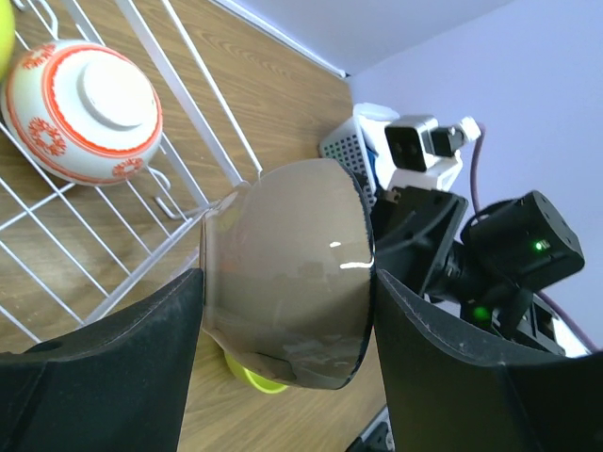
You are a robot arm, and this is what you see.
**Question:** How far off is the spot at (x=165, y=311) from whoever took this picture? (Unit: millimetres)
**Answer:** 103 mm

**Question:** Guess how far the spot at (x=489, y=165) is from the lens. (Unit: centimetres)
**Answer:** 78.0 cm

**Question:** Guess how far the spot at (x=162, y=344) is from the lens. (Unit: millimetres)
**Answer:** 100 mm

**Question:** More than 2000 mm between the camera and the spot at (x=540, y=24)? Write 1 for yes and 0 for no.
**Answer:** 0

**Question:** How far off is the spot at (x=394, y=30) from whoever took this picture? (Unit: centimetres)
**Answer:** 76.0 cm

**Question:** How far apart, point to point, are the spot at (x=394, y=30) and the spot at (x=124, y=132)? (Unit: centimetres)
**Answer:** 68.0 cm

